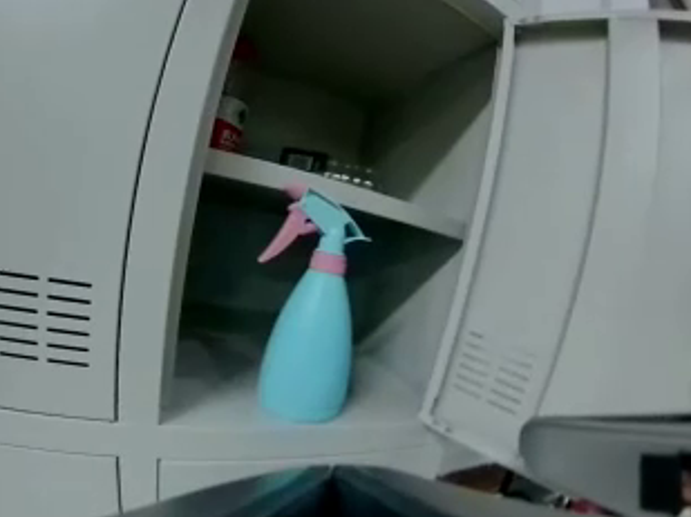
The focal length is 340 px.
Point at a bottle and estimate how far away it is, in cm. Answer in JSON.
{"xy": [316, 321], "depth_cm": 28.0}
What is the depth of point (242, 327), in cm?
51.7
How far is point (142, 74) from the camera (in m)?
0.173
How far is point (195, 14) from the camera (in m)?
0.173
